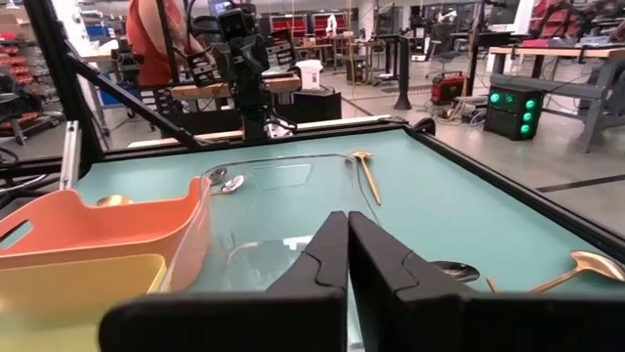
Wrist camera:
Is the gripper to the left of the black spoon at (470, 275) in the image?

Yep.

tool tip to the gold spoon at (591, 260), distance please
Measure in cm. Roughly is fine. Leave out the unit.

34

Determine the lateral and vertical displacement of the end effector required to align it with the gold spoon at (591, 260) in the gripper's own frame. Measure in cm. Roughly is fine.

27 right and 13 down

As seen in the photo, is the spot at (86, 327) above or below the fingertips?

Below.

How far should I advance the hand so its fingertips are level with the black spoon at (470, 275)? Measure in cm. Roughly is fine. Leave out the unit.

15

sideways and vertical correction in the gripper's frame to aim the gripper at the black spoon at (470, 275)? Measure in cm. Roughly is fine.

14 right and 13 down

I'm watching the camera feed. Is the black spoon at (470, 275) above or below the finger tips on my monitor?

Below.

